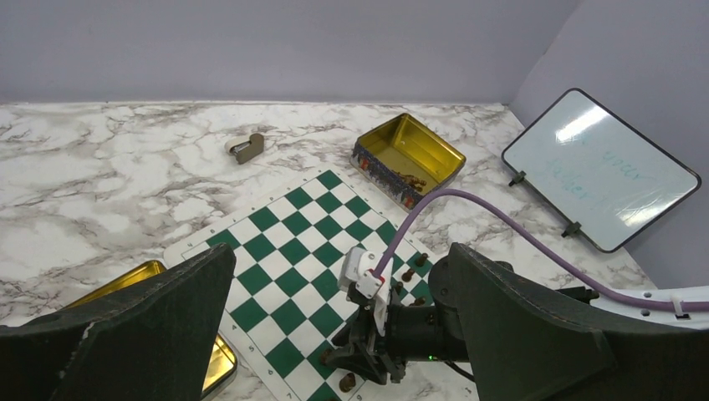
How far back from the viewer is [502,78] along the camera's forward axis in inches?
37.91

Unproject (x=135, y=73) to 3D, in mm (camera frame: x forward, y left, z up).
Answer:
(631, 391, 232)

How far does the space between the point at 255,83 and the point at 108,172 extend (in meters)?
0.32

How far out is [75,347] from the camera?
0.07 m

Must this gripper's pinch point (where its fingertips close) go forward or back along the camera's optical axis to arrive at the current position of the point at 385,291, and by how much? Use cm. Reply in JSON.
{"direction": "forward", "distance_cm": 19.5}

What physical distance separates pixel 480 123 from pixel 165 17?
2.373ft

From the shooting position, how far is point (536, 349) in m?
0.08

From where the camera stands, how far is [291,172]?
653mm

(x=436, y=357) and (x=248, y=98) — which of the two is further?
(x=248, y=98)

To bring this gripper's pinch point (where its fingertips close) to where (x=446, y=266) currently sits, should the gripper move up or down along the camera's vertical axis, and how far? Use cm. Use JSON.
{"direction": "down", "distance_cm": 3.5}

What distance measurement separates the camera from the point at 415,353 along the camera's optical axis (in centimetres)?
36.5

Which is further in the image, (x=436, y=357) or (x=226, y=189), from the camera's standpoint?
(x=226, y=189)

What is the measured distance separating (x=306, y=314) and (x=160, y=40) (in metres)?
0.51

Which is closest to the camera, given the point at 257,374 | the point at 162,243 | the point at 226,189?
the point at 257,374

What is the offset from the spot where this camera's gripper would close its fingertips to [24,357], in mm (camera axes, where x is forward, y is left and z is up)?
(-94, 44, -5)

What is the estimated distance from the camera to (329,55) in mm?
733

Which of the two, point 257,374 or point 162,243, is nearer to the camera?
point 257,374

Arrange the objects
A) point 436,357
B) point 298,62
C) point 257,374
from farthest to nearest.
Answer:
point 298,62 → point 257,374 → point 436,357

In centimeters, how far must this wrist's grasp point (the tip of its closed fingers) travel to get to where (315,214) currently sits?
46.5

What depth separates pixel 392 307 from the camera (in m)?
0.39

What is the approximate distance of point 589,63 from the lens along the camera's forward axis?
2.748 feet

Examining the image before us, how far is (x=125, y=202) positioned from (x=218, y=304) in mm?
496

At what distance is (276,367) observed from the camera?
44.9 cm

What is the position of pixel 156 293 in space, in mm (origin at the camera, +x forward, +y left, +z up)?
(92, 51, -23)

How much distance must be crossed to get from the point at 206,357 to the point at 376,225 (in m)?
0.52

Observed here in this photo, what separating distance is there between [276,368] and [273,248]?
172mm

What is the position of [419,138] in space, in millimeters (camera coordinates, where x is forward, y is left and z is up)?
(773, -131, 142)
